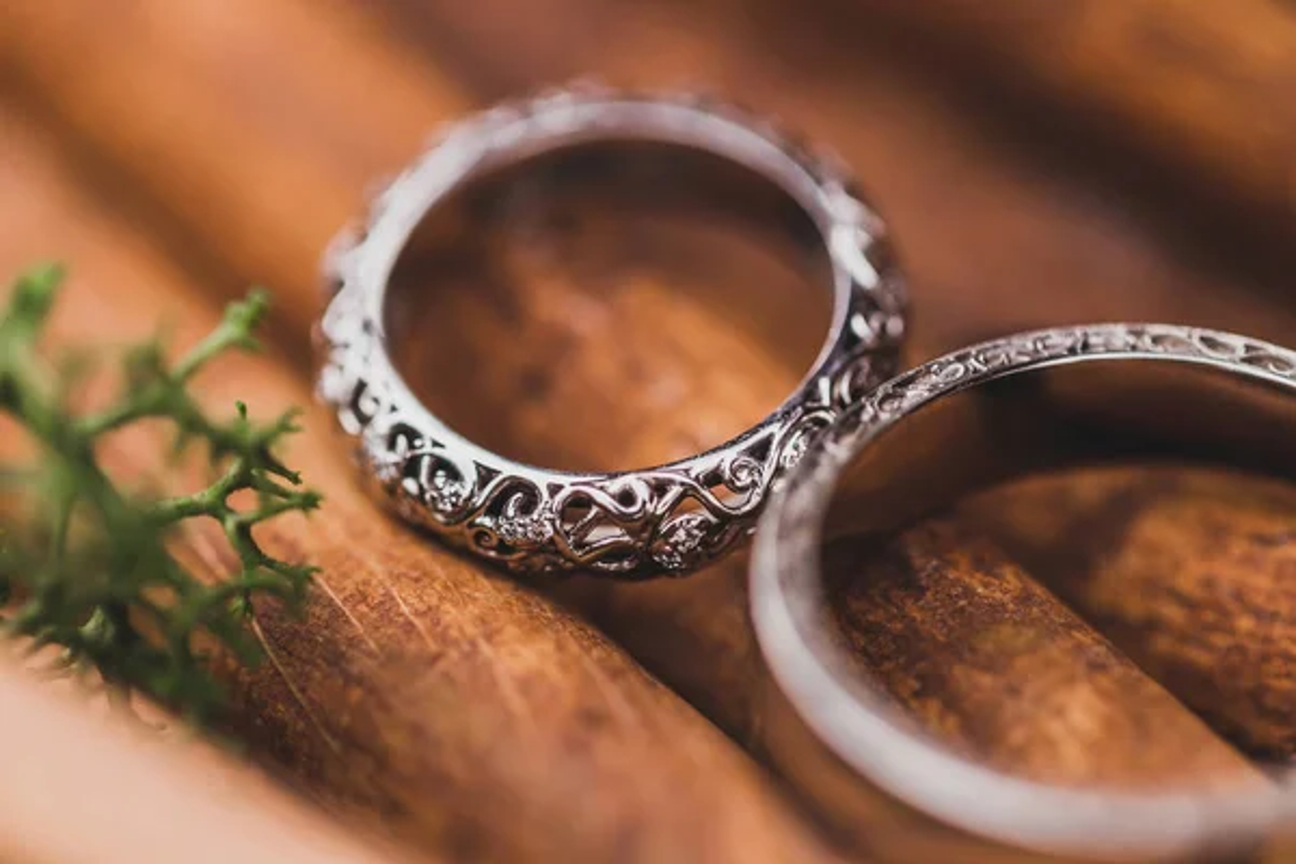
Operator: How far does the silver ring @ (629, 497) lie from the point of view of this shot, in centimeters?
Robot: It's 7.0 cm away.
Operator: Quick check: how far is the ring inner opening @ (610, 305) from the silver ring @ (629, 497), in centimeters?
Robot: Close to 1.6 cm.
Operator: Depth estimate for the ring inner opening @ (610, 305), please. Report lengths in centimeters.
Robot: I'd say 8.4 cm.
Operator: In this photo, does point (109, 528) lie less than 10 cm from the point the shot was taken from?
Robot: yes
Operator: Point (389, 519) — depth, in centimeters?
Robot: 7.6 cm, roughly.
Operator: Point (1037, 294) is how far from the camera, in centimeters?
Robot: 8.4 cm from the camera.
